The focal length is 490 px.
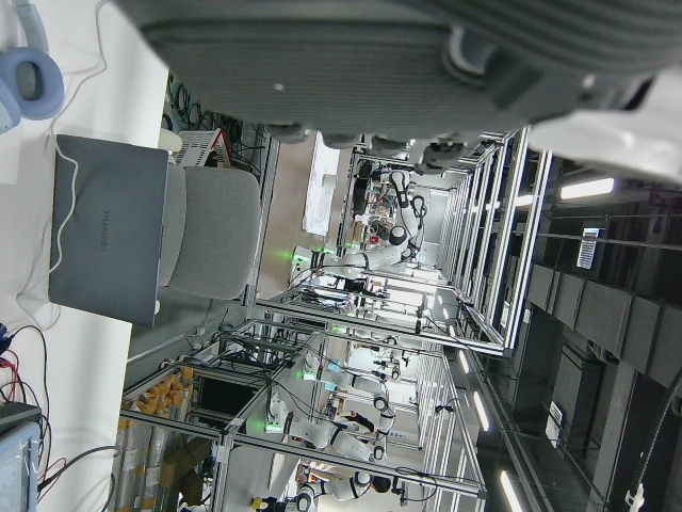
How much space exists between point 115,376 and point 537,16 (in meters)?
1.17

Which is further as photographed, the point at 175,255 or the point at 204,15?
the point at 175,255

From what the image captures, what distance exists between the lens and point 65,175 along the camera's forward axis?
0.88 meters

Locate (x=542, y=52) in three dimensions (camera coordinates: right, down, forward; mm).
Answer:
(33, -33, 81)

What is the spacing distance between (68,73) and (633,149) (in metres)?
0.97

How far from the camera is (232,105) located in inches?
4.68

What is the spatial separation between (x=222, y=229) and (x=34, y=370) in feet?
1.65

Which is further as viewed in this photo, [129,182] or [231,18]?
[129,182]

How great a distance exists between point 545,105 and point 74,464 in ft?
3.85

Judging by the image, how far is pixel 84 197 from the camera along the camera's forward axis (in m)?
0.88

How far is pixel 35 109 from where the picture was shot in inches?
30.83

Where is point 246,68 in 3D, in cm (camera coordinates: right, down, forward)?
(-2.0, -3.9, 10.3)

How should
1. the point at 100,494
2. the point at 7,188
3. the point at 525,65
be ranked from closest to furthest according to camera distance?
1. the point at 525,65
2. the point at 7,188
3. the point at 100,494

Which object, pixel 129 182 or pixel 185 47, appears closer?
pixel 185 47

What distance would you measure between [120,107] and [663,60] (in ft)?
3.43

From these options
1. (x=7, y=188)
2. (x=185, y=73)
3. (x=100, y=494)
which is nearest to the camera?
(x=185, y=73)

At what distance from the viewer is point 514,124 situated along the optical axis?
0.11 m

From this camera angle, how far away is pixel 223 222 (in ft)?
4.03

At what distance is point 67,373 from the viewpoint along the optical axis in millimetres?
961

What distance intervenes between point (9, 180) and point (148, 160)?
0.713 feet

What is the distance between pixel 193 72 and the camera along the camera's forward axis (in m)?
0.11

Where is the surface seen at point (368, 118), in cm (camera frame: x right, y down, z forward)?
(0.6, -3.2, 11.8)

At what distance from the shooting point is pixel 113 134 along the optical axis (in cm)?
96.1
